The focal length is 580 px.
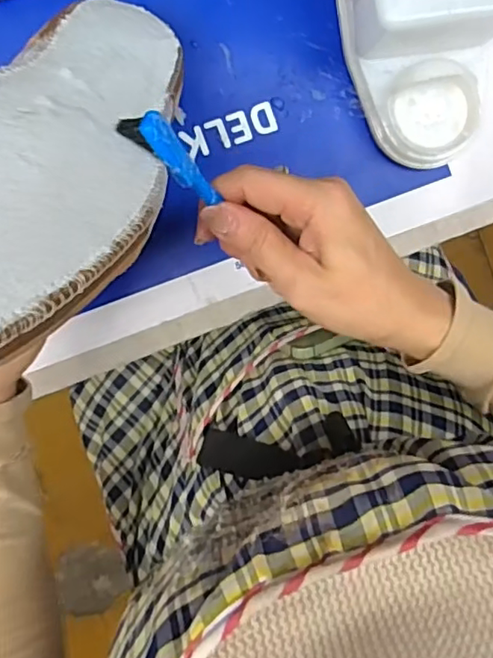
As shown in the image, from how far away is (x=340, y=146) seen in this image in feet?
1.36

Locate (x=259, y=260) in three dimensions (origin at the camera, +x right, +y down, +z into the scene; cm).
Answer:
(0.7, -3.3, 27.5)

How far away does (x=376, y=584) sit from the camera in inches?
8.66

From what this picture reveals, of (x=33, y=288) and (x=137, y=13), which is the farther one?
(x=137, y=13)

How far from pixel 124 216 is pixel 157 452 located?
11.21 inches

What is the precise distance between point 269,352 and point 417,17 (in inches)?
9.72

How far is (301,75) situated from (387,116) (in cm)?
7.2

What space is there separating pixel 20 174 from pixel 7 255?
37mm

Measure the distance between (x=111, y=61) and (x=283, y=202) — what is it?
117 millimetres

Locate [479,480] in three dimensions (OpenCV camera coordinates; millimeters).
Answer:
(91, 58, 230)

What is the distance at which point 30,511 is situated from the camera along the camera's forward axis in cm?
34.4

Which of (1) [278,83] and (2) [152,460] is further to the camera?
(2) [152,460]

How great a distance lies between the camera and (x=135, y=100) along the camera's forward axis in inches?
10.73

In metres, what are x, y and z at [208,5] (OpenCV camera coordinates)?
(-0.028, -0.230, 0.388)

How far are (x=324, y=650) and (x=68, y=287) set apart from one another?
5.64 inches

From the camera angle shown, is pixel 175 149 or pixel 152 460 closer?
pixel 175 149

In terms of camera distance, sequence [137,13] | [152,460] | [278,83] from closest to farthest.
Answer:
[137,13], [278,83], [152,460]

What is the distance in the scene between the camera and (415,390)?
39.7 cm

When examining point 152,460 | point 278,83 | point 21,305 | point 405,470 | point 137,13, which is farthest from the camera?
point 152,460

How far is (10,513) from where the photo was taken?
0.33 meters

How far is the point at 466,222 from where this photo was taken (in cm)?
41.6

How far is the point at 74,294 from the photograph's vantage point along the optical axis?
188 mm

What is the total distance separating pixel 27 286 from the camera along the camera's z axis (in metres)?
0.18
